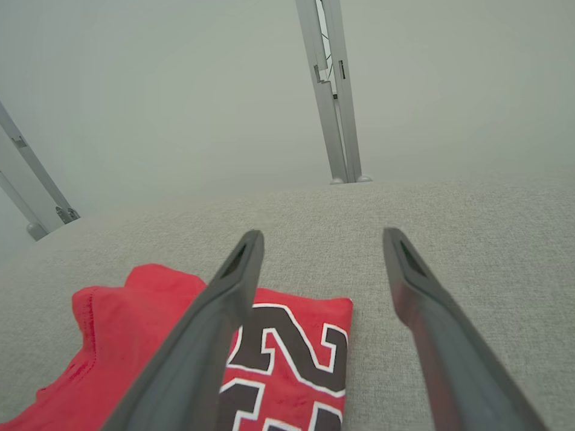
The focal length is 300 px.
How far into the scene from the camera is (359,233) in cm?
30.1

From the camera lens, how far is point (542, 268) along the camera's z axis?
209mm

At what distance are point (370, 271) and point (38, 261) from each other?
499 mm

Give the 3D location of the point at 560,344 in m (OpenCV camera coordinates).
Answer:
(0.165, 0.079, 0.162)

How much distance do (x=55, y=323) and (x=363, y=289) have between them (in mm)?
313

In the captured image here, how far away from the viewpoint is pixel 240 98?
0.706 metres

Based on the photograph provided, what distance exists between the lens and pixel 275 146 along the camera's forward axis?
2.454ft

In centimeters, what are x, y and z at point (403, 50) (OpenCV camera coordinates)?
(22.5, -32.0, 55.2)

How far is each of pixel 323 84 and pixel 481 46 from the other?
30.6 centimetres

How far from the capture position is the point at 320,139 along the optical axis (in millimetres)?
703

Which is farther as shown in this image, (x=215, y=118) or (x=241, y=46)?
(x=215, y=118)

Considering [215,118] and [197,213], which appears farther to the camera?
[215,118]

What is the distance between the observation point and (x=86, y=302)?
23.2 cm

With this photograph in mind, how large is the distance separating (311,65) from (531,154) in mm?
500

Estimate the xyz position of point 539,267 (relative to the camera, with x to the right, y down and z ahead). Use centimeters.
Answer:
(19.4, 4.0, 21.1)

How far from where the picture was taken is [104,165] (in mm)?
967

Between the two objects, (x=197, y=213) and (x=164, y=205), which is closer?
(x=197, y=213)

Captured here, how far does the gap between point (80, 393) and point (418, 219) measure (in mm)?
313

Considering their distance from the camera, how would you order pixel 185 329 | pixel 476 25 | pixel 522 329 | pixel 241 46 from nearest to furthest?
pixel 185 329 → pixel 522 329 → pixel 476 25 → pixel 241 46

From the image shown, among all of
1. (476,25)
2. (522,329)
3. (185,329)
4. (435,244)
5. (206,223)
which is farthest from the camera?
(476,25)

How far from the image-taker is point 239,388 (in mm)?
161

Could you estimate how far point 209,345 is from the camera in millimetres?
70

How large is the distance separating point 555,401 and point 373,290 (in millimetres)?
125
